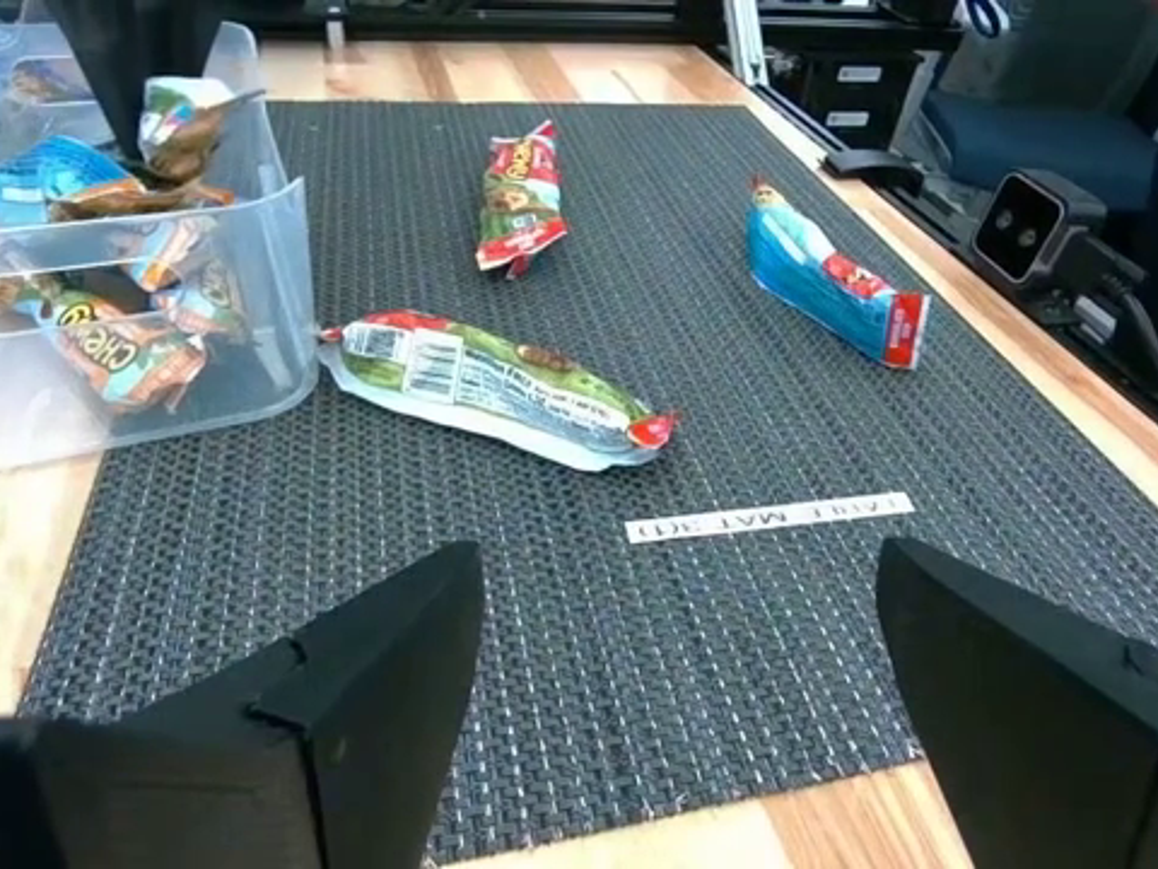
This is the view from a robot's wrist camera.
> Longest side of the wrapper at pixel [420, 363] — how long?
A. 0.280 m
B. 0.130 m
B. 0.130 m
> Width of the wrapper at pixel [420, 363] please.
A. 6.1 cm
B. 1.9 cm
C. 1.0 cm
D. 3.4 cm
D. 3.4 cm
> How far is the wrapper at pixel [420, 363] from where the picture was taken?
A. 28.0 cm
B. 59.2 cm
A. 28.0 cm
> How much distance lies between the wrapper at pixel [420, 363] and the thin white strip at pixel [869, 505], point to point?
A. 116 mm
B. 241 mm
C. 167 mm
C. 167 mm
